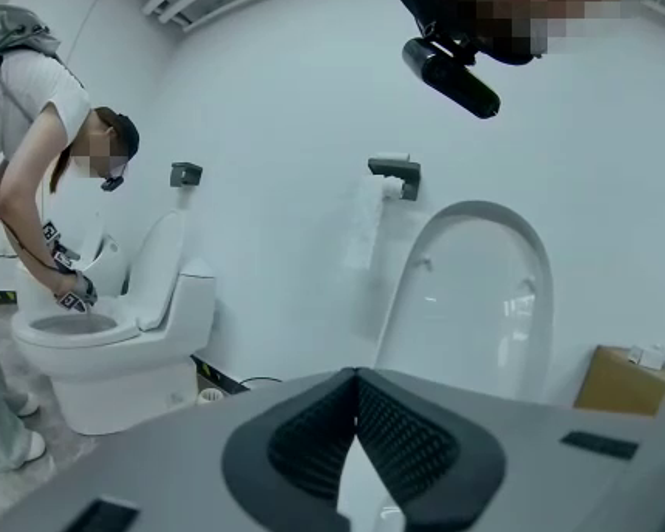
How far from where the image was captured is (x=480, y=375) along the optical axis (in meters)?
0.439

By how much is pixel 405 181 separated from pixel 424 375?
1.794 feet

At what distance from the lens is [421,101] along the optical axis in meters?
0.701

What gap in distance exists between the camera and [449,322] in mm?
477

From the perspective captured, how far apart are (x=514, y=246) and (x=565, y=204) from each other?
369 mm

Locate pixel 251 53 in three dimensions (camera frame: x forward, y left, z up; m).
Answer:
(1.037, 0.503, 1.241)

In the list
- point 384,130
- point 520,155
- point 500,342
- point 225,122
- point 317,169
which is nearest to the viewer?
point 500,342

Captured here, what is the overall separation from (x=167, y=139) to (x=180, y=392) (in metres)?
1.537

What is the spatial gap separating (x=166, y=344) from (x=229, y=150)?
0.911 meters

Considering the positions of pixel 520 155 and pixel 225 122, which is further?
pixel 225 122

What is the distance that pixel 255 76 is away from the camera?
100.6cm

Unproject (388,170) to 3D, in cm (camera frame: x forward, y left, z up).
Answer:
(67.4, -17.3, 29.6)

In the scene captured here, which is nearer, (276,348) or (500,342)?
(500,342)

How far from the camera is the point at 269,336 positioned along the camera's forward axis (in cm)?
93.4

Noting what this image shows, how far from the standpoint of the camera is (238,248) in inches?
39.33

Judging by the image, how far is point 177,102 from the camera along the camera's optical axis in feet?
4.264

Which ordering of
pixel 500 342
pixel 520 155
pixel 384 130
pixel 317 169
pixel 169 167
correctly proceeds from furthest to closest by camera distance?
pixel 169 167 → pixel 317 169 → pixel 384 130 → pixel 520 155 → pixel 500 342

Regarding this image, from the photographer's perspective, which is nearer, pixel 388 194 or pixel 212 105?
pixel 388 194

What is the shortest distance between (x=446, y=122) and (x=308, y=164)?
0.538m

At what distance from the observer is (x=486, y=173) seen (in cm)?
63.0

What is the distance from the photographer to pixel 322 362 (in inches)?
33.11

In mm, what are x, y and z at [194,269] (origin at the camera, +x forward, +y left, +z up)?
(805, 513, -18)

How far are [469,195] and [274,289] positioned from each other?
789 mm
